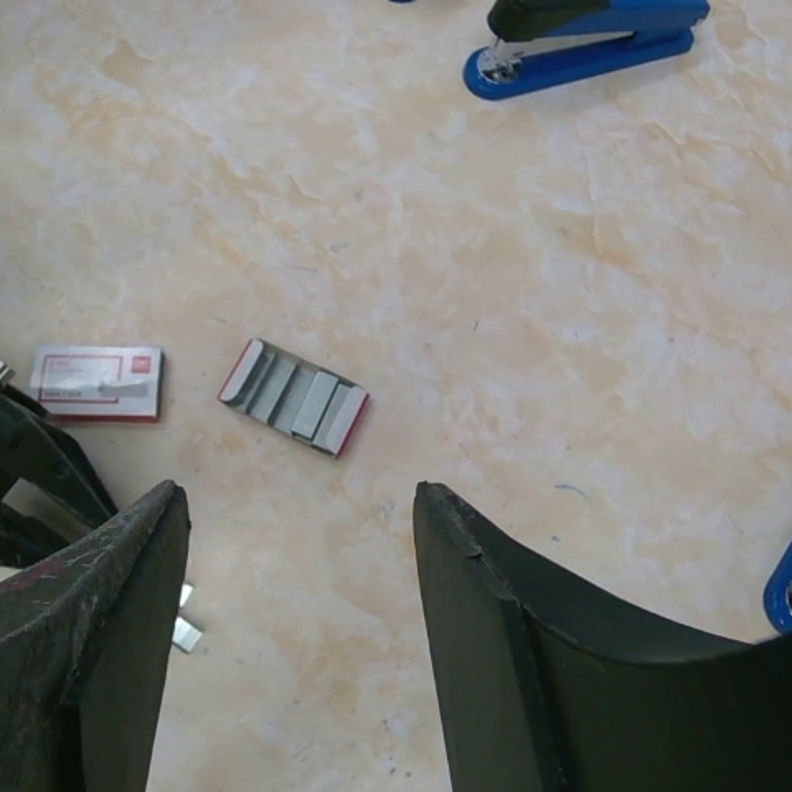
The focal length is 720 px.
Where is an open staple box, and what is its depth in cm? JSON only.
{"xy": [292, 396], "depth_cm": 38.1}
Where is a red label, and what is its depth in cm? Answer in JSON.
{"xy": [98, 381], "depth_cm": 37.7}
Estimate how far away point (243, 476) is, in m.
0.38
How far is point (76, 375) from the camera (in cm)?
37.8
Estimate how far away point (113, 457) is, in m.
0.38
